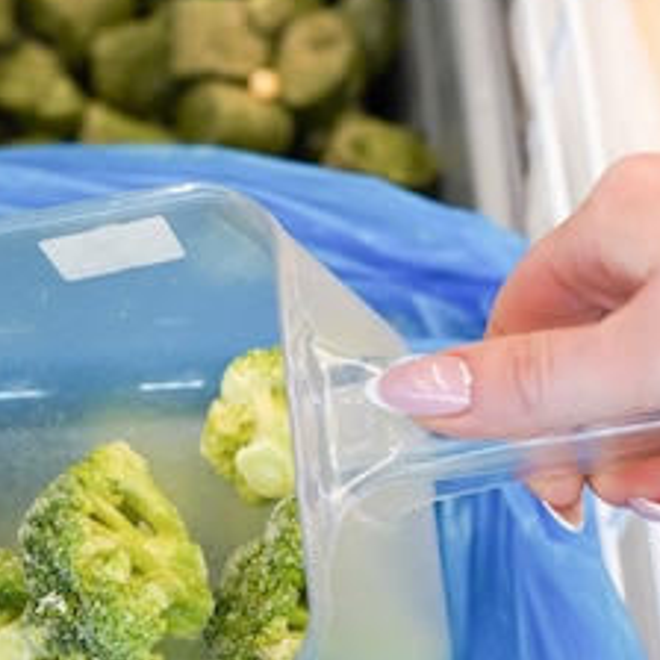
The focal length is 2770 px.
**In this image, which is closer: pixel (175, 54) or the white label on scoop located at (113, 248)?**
white label on scoop located at (113, 248)

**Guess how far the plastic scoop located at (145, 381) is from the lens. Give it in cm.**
64.1

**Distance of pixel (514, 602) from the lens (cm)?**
66.4

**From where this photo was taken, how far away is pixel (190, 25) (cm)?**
82.5

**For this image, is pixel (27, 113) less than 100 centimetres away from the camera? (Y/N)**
Y

